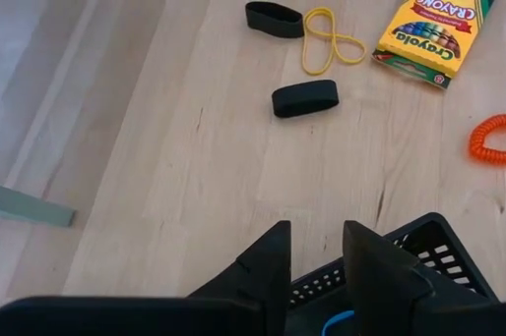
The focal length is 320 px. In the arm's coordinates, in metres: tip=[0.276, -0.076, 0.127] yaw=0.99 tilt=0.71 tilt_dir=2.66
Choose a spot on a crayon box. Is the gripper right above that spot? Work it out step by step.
Crayon box: at (433, 28)
Where the gripper would land: (316, 269)
Gap right in the image ≈ 0.108 m
Gap up in the image ≈ 0.199 m
Image right, in the arm's axes = (cos(yaw), sin(yaw)) = (cos(0.99), sin(0.99)) = (0.549, 0.836)
Image up, in the arm's axes = (-sin(yaw), cos(yaw)) = (-0.836, 0.549)
Move = gap right × image right + gap up × image up = 0.108 × (0.549, 0.836) + 0.199 × (-0.836, 0.549) = (-0.107, 0.200) m
New position = tip + move = (0.276, -0.076) + (-0.107, 0.200) = (0.169, 0.124) m
Distance to move = √((-0.107)² + 0.200²) = 0.227 m
Lined up (within 0.02 m)? 0.227 ≥ 0.02, so no
